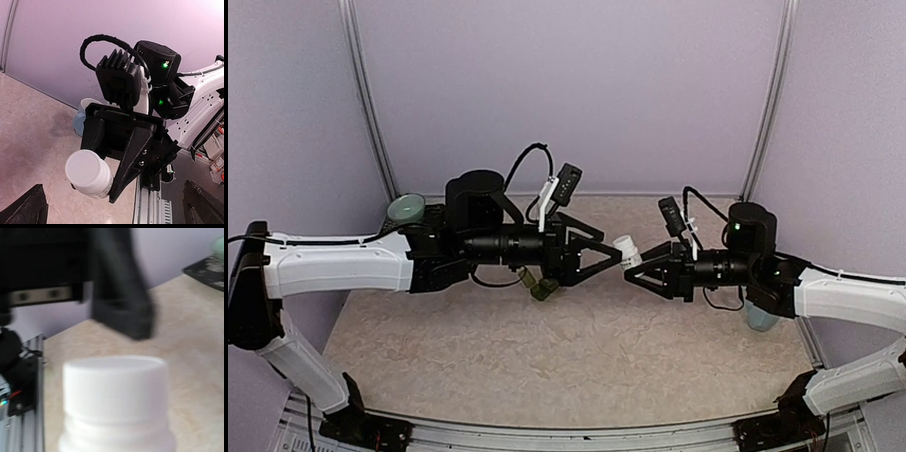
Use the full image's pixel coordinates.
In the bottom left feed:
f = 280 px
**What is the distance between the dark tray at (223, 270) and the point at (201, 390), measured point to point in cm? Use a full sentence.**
The distance separating the dark tray at (223, 270) and the point at (201, 390) is roughly 39.9 cm.

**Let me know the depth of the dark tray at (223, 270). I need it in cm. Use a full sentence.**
The dark tray at (223, 270) has a depth from the camera of 68.1 cm.

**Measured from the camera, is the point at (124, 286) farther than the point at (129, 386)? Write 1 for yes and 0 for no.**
1

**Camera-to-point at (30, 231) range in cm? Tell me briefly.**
The depth of the point at (30, 231) is 13.4 cm.

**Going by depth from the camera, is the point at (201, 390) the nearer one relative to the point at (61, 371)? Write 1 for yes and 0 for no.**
1

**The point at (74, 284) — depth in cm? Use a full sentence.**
The picture puts the point at (74, 284) at a depth of 17.5 cm.

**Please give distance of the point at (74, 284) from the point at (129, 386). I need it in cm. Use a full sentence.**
The distance separating the point at (74, 284) and the point at (129, 386) is roughly 12.6 cm.

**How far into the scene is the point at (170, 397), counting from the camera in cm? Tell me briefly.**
The camera depth at the point at (170, 397) is 43.1 cm.

